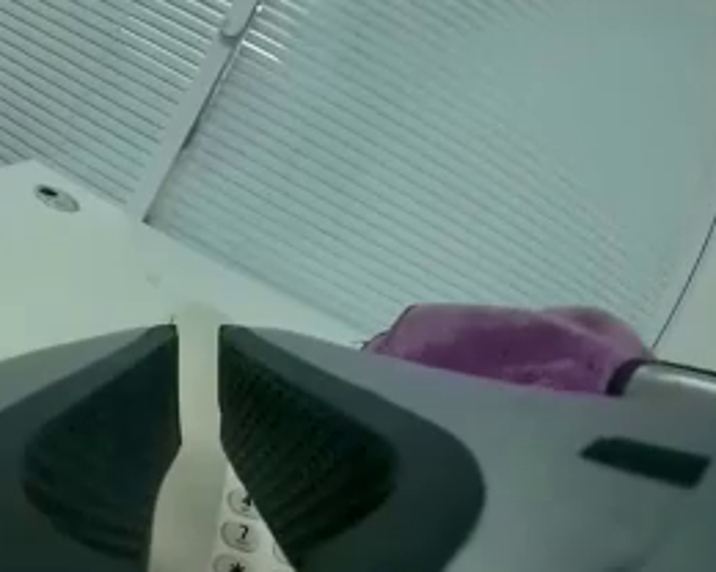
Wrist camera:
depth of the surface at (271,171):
24.9 inches
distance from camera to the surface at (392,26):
23.3 inches
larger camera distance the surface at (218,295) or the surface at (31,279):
The surface at (218,295)
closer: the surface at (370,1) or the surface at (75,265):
The surface at (75,265)
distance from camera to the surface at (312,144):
24.9 inches
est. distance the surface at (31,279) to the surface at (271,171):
16.0 inches
